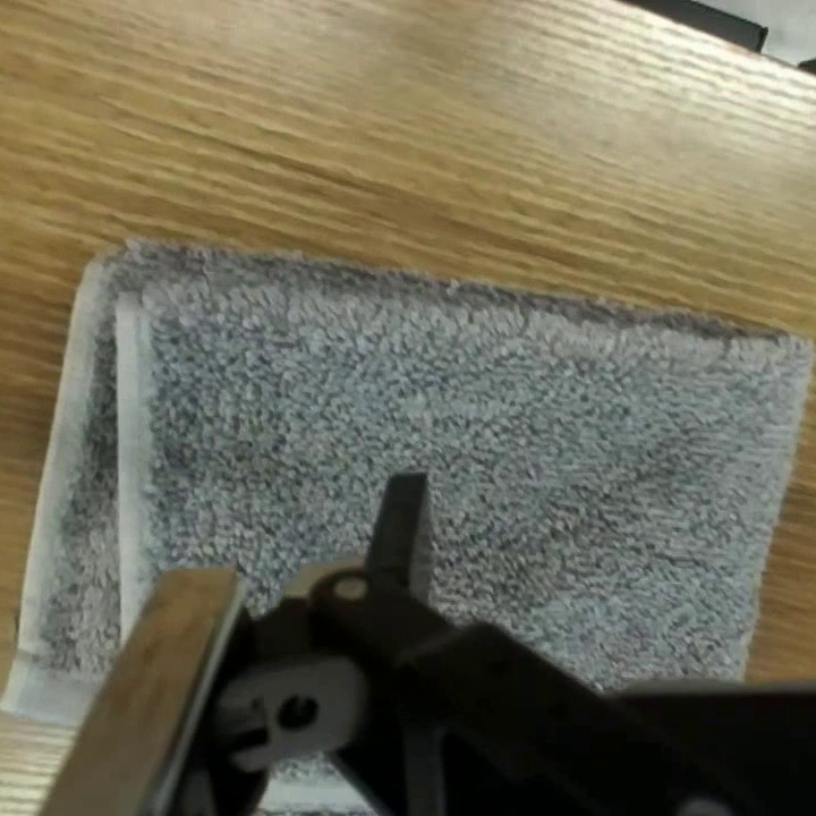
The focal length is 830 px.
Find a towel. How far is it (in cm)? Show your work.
Pixel: (283, 375)
Edges: (45, 468), (759, 576)
Span in pixels = sqrt((759 - 45)^2 + (576 - 468)^2) = 722 px
True span: about 17.3 cm
Distance from the camera = focal length * true span / span in pixels = 830 * 17.3 / 722 = 19.9 cm
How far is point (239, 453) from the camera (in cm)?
18.8
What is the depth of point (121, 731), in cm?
8.7
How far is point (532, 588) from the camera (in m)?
0.198
